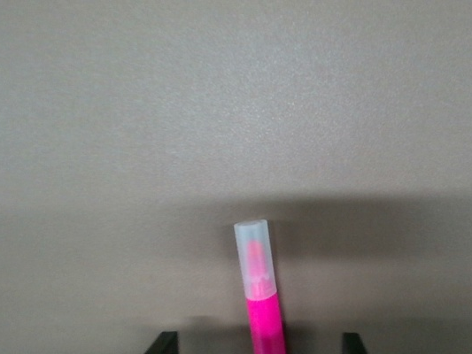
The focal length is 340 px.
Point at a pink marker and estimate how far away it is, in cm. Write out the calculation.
Pixel: (252, 234)
Edges: (251, 326), (280, 321)
Apparent size = √((280 − 251)² + (326 − 321)²) = 29 px
Actual size ≈ 1.4 cm
Distance from the camera = focal length × actual size / apparent size = 340 × 1.4 / 29 = 16.4 cm
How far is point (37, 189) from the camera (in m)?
0.167
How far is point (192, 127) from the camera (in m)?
0.157
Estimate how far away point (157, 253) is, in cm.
16.9
